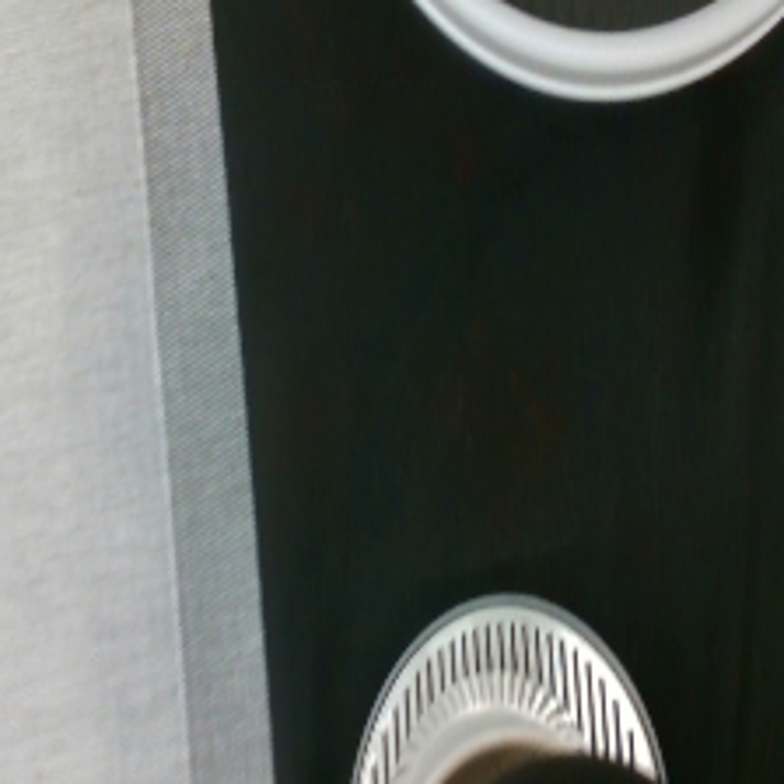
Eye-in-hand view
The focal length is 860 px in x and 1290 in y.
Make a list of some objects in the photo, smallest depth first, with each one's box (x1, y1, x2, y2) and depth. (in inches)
1. white slotted round object: [354, 595, 665, 784], 15.8 in
2. white slotted round object: [413, 0, 784, 102], 16.7 in
3. white cloth: [0, 0, 270, 784], 17.2 in

